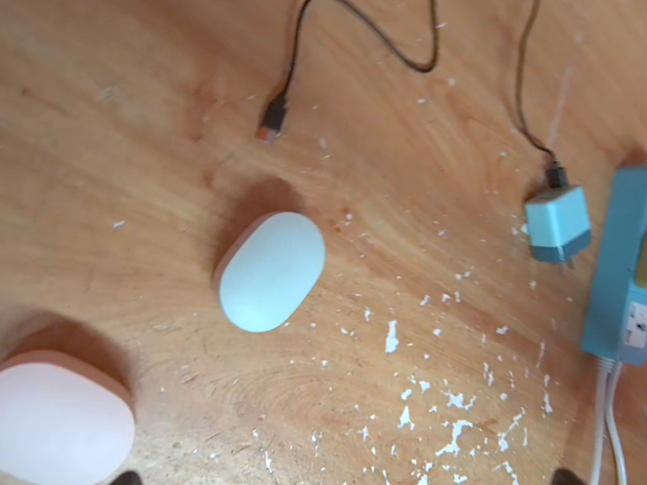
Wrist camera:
1. Is the pale blue adapter neither right of the centre nor in the exact middle of the photo?
no
2. Sweeping sideways from the photo's centre, which direction gets you to the edge without ever passing the pale blue adapter, left or right?
left
3. If I push the pink case @ 49,418 from its right side, will it move toward the centre or away from the centre of the photo?
away from the centre
